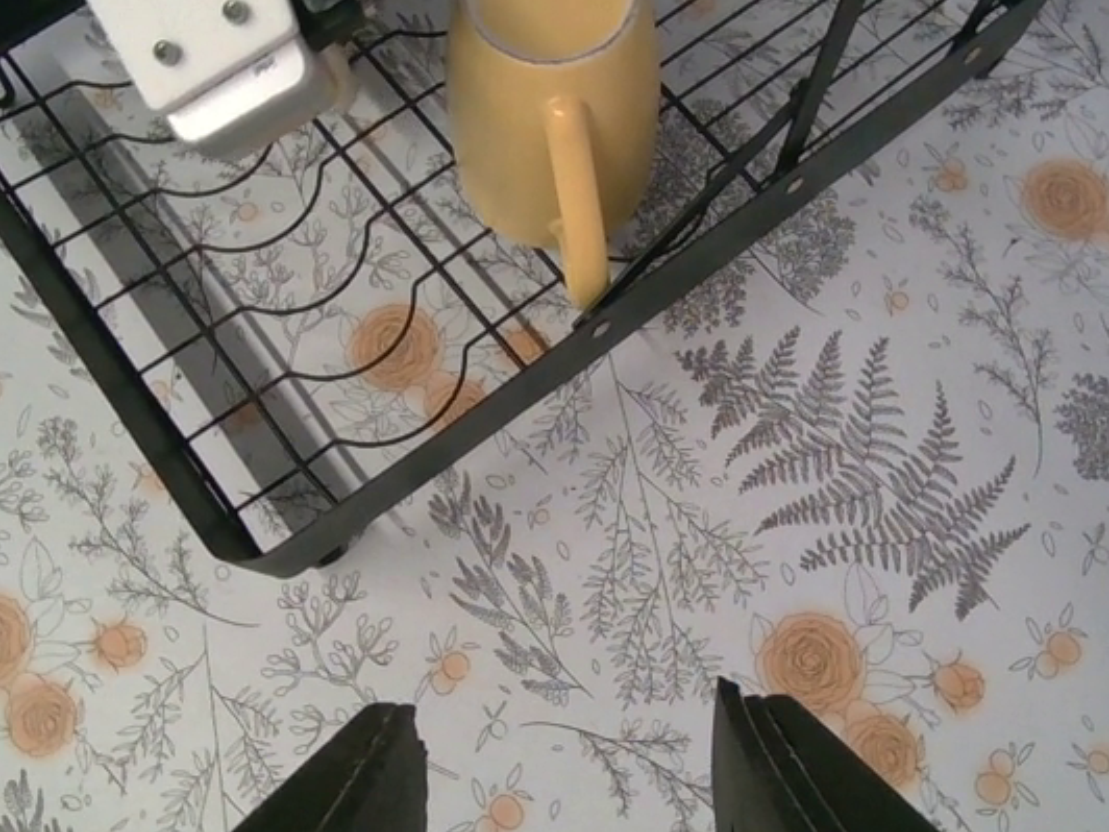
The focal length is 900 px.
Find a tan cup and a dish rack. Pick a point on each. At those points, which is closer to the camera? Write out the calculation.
Tan cup: at (551, 51), depth ≈ 27.3 cm
Dish rack: at (311, 332), depth ≈ 38.8 cm
Comparison: 27.3 < 38.8
Closer to the camera: tan cup
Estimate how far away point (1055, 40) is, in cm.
42.0
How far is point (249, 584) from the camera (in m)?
0.36
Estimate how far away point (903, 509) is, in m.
0.36
